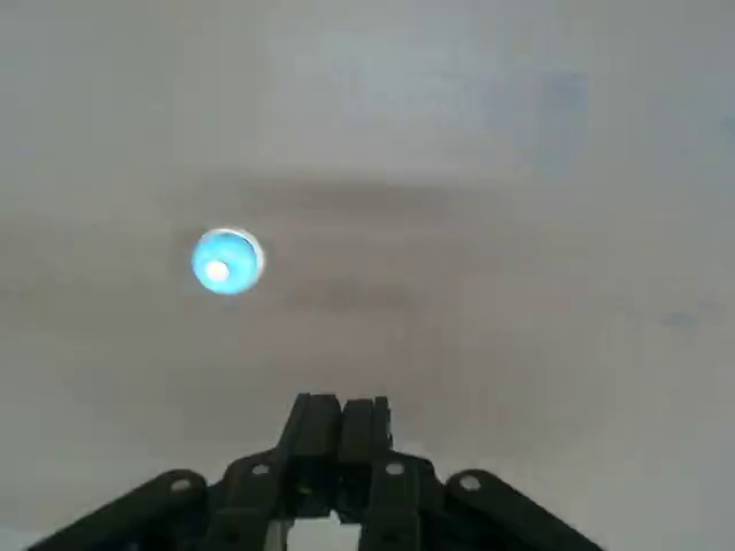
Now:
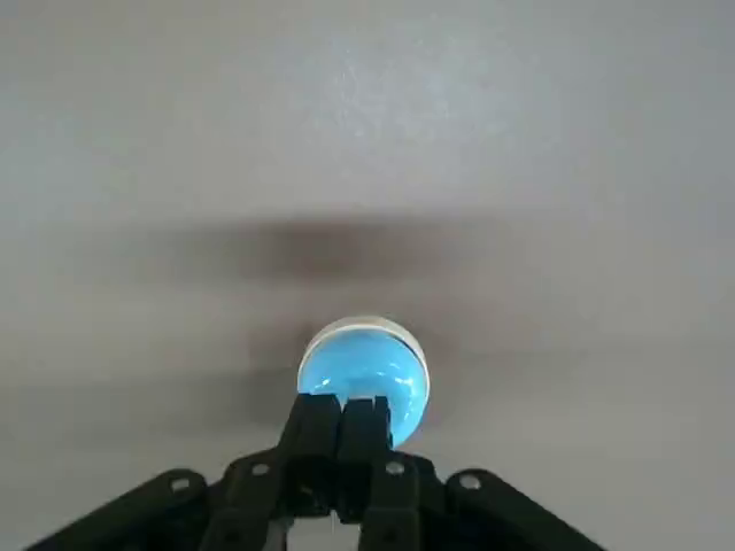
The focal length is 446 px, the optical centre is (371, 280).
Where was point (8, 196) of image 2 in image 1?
[55, 144]
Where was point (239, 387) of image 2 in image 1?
[167, 255]
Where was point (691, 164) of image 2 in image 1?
[394, 168]
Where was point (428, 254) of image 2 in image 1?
[263, 197]
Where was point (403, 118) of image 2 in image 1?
[251, 129]
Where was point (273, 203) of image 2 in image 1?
[187, 163]
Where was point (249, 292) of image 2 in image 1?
[174, 206]
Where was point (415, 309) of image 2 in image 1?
[256, 225]
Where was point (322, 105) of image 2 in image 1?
[212, 118]
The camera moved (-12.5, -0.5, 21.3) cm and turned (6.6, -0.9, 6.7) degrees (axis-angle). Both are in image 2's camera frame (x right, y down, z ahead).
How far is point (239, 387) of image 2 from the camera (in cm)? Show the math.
Match in image 1: (167, 255)
Lens distortion: small
Without the rotation = (167, 255) rotated by (-6.6, 0.9, -6.7) degrees = (176, 330)
Disparity in x = 176 - 239 = -63 px
Pixels from centre = 176 - 371 = -195 px
Depth = (focal length * move right - pixels from centre * move ahead) / disparity = (446 * (-12.5) - (-195) * 21.3) / (-63) = (-5575 - (-4153.5)) / (-63) = -1421.5 / (-63) = 22.6 cm
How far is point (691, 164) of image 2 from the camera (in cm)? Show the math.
Match in image 1: (394, 168)
Lens distortion: small
Without the rotation = (394, 168) rotated by (-6.6, 0.9, -6.7) degrees = (390, 219)
Disparity in x = 390 - 691 = -301 px
Pixels from centre = 390 - 371 = 19 px
Depth = (focal length * move right - pixels from centre * move ahead) / disparity = (446 * (-12.5) - 19 * 21.3) / (-301) = (-5575 - 404.7) / (-301) = -5979.7 / (-301) = 19.9 cm
